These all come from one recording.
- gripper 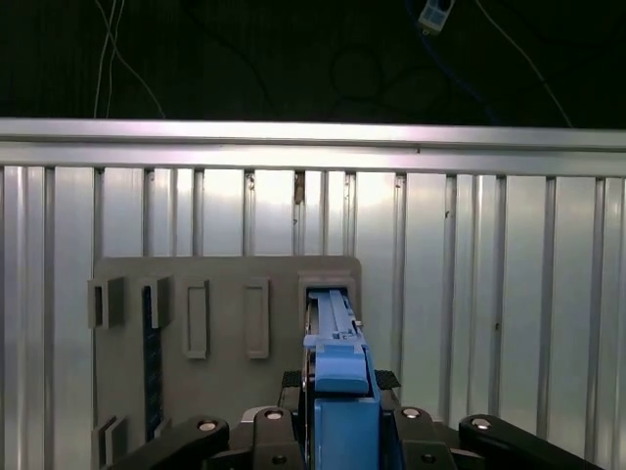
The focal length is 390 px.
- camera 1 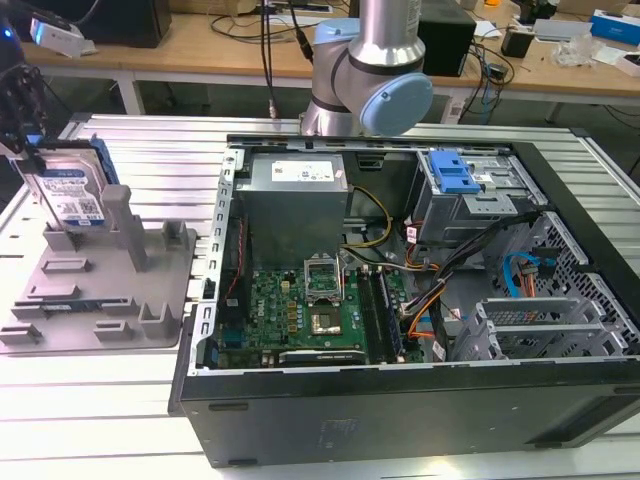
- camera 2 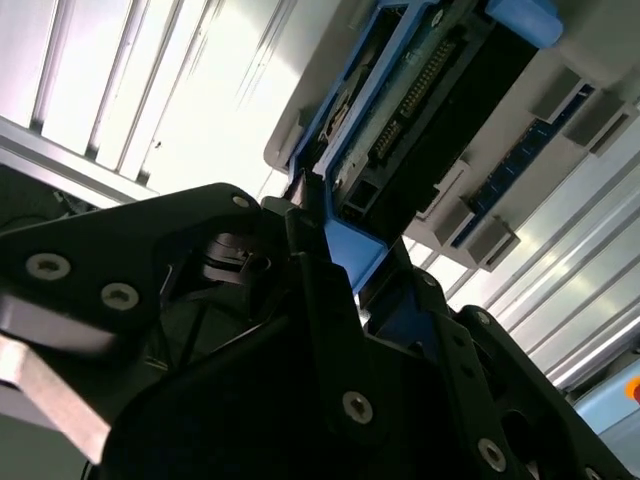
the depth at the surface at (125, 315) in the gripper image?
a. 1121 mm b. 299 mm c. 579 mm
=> b
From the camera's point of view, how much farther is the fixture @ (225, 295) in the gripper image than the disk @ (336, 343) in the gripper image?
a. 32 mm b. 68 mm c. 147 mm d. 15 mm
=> c
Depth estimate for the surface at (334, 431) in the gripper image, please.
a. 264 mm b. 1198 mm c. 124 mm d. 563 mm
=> c
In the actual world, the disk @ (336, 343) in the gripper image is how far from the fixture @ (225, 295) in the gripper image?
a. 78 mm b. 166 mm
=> b
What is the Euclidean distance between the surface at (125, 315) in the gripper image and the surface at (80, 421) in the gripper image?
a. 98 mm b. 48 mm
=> a
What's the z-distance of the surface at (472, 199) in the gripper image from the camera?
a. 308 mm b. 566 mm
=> a
